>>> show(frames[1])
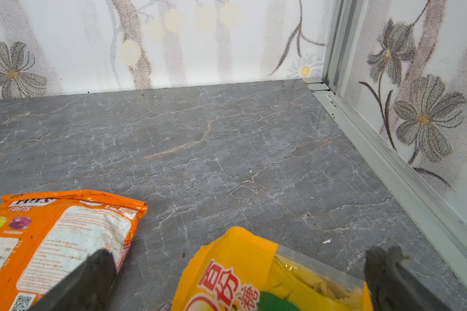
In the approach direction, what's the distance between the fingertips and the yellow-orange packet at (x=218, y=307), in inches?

about 0.7 inches

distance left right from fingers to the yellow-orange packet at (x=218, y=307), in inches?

left 0.3 inches

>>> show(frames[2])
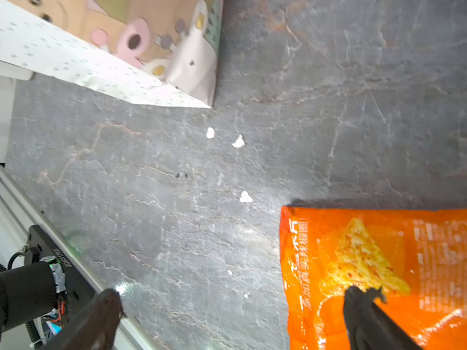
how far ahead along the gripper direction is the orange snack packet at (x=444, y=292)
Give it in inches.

about 0.6 inches

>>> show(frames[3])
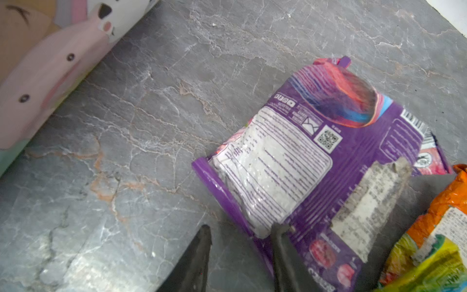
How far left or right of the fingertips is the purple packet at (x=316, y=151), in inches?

right 1.8 inches

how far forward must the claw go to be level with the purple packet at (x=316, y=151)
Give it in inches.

about 0.9 inches

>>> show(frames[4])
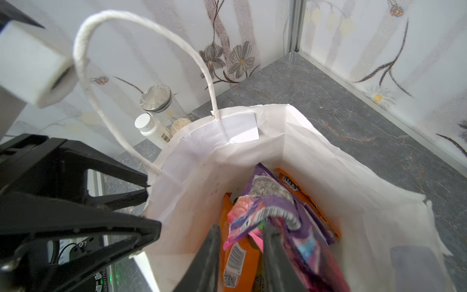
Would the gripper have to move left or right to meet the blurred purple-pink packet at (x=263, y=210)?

right

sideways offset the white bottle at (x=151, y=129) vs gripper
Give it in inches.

left 8.3 inches

